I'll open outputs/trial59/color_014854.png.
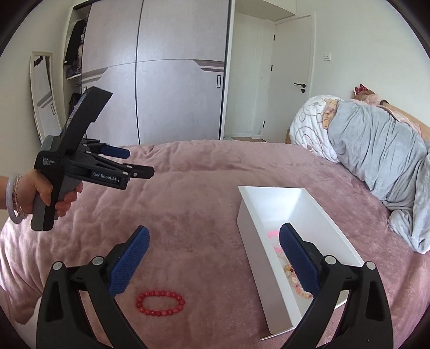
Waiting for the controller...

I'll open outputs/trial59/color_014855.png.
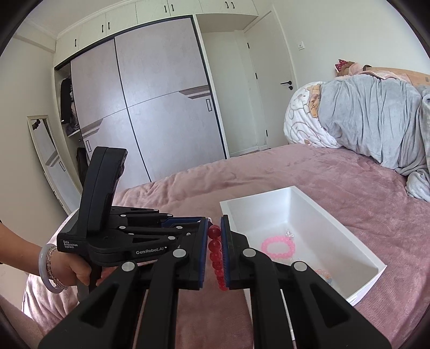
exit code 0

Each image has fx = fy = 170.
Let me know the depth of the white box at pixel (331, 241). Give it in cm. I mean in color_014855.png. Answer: 21.3 centimeters.
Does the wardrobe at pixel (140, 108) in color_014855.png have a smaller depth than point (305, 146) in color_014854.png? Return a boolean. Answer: False
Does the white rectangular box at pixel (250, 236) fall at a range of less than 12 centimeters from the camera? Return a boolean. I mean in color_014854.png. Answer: False
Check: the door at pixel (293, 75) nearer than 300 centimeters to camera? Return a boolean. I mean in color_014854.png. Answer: True
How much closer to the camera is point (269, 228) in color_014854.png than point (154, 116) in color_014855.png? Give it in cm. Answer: 118.9 centimeters.
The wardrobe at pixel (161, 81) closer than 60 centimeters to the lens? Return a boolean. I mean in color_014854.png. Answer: False
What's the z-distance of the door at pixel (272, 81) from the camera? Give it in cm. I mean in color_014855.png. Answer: 187.9 centimeters.
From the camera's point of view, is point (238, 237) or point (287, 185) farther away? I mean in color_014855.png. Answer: Point (287, 185).
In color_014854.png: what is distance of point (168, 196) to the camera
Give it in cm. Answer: 42.1 centimeters.
